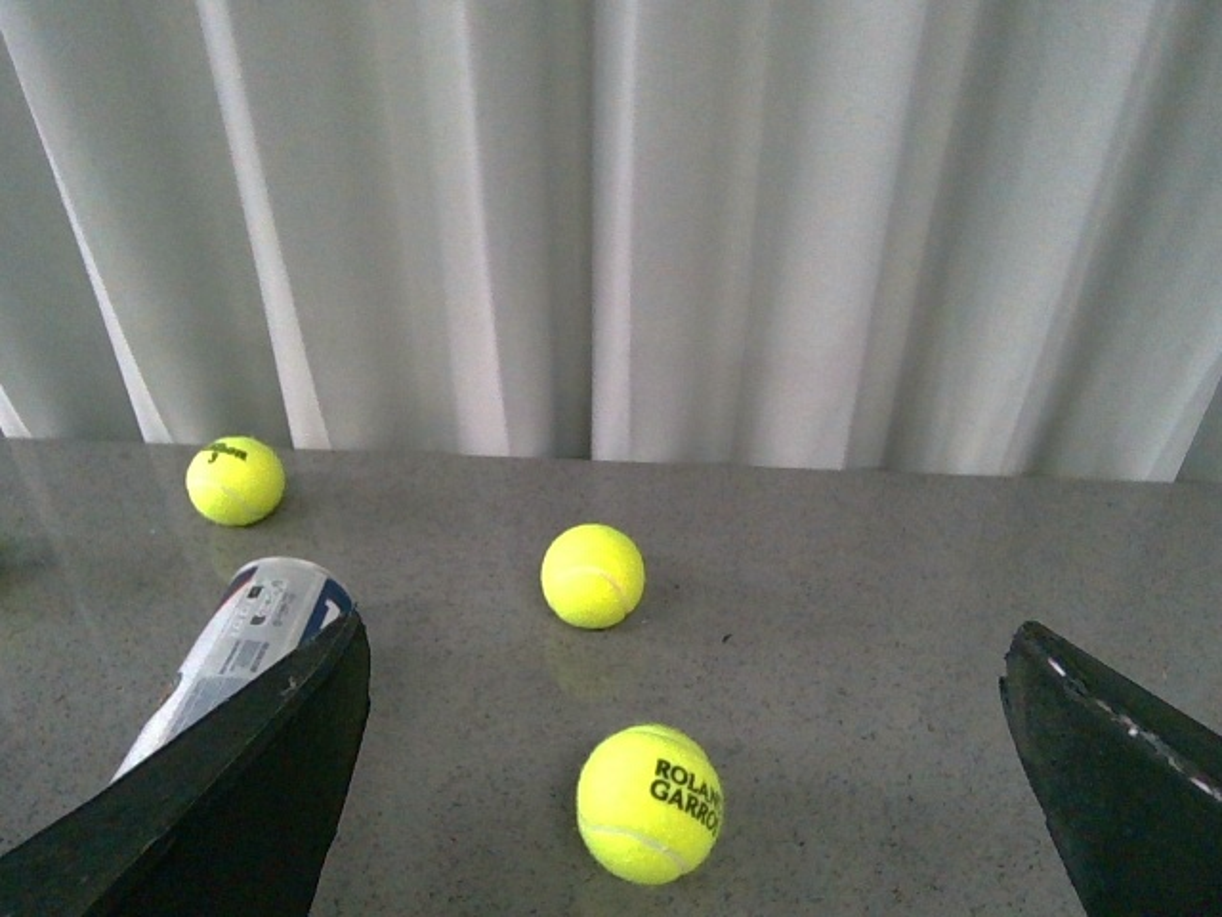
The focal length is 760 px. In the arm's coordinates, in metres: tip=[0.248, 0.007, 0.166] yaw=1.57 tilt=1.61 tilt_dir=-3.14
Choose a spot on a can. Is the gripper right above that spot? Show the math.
Can: at (281, 600)
Going straight down, the gripper lands: below the picture
Offset right in the picture ≈ -0.196 m
Offset up in the picture ≈ 0.257 m
Picture right, in the arm's axes = (cos(yaw), sin(yaw)) = (cos(1.57), sin(1.57)) = (0.001, 1.000)
Picture up, in the arm's axes = (-sin(yaw), cos(yaw)) = (-1.000, 0.001)
Move = offset right · picture right + offset up · picture up = -0.196 · (0.001, 1.000) + 0.257 · (-1.000, 0.001) = (-0.257, -0.196) m
Goal = tip + move = (0.248, 0.007) + (-0.257, -0.196) = (-0.009, -0.189) m
Length of the move = √((-0.257)² + (-0.196)²) = 0.323 m
Lined up (within 0.02 m)? 0.323 ≥ 0.02, so no
